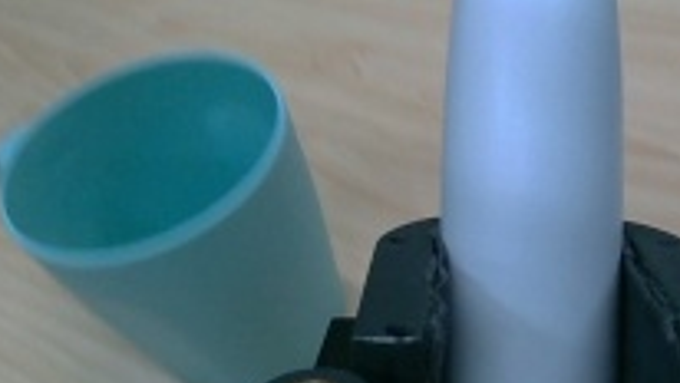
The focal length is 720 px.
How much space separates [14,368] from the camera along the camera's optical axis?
31.4 cm

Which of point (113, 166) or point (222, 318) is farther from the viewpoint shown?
point (113, 166)

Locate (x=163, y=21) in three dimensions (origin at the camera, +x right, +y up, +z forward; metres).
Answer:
(-0.104, 0.103, 0.469)

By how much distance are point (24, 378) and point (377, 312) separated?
0.892ft

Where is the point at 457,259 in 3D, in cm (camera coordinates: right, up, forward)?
(1.5, -0.9, 9.2)

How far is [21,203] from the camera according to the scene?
0.766ft

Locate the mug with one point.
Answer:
(163,236)

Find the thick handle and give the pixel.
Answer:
[533,269]

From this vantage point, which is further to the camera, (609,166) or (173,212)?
(173,212)

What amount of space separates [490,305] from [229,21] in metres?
0.39

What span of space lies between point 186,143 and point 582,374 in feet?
0.70

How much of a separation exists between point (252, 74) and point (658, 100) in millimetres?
192

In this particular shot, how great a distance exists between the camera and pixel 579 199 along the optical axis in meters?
0.09

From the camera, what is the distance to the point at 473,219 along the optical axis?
0.09 meters

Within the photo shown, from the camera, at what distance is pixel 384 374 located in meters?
0.07

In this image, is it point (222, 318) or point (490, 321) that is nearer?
point (490, 321)

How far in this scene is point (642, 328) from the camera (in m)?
0.08

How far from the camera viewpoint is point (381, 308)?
0.08 meters

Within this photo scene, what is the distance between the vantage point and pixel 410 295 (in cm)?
8.1
